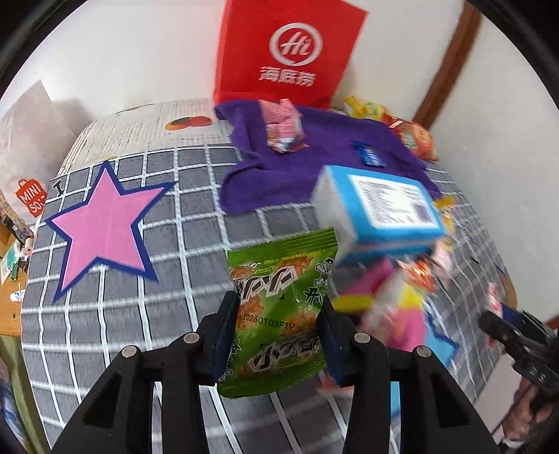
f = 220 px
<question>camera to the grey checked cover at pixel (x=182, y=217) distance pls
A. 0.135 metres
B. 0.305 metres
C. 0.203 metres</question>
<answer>C. 0.203 metres</answer>
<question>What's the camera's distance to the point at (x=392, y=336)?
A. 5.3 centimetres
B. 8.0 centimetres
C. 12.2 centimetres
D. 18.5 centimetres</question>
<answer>C. 12.2 centimetres</answer>
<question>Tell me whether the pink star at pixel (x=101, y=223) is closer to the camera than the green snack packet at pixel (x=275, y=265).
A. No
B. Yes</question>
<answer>A. No</answer>
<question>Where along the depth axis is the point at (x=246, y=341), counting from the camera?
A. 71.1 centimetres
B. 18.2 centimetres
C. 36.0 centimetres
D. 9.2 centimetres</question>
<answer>D. 9.2 centimetres</answer>
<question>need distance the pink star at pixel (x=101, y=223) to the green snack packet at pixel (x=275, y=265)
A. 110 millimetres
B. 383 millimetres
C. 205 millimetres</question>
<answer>C. 205 millimetres</answer>
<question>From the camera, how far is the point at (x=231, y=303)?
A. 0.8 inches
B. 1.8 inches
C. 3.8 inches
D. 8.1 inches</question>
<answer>C. 3.8 inches</answer>
